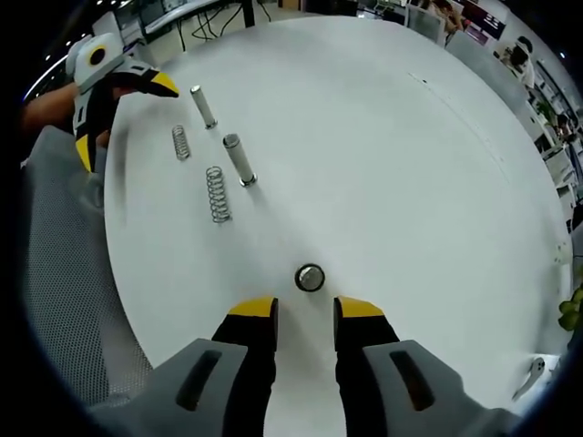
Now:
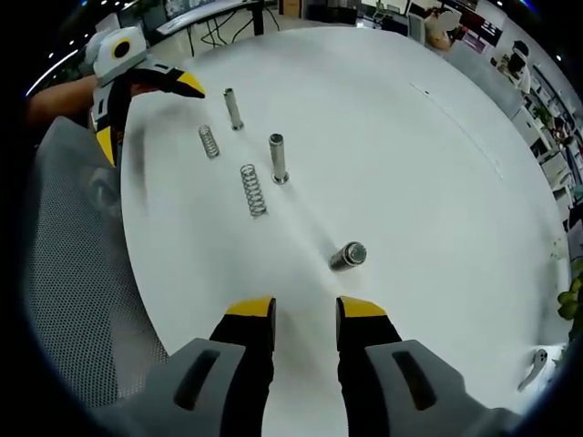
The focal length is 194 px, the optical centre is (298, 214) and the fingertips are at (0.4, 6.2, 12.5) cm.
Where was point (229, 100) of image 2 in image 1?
[198, 99]
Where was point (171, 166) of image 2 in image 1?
[149, 168]
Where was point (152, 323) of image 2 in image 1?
[131, 326]
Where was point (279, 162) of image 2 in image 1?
[241, 164]
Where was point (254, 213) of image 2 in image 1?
[218, 219]
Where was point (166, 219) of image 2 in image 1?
[141, 224]
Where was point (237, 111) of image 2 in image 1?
[208, 109]
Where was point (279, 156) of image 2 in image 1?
[239, 158]
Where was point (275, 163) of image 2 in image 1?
[237, 165]
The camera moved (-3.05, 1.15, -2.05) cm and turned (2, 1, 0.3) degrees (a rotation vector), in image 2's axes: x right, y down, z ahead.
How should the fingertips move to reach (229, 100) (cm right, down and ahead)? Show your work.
In image 1: (198, 99)
Lens distortion: too large to triangulate
Estimated depth: about 17.7 cm
Right of the camera: about -7.7 cm
Down from the camera: about -12.6 cm
Offset = (right, down, depth) - fingertips = (-7.7, -12.6, 17.7) - (0.4, 6.2, 12.5) = (-8.1, -18.8, 5.2) cm
Is that point where the fingertips would close? no
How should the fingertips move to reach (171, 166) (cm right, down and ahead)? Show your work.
In image 1: (149, 168)
Lens distortion: too large to triangulate
Estimated depth: about 19.9 cm
Right of the camera: about -15.9 cm
Down from the camera: about -6.1 cm
Offset = (right, down, depth) - fingertips = (-15.9, -6.1, 19.9) - (0.4, 6.2, 12.5) = (-16.3, -12.3, 7.4) cm
Is that point where the fingertips would close? no
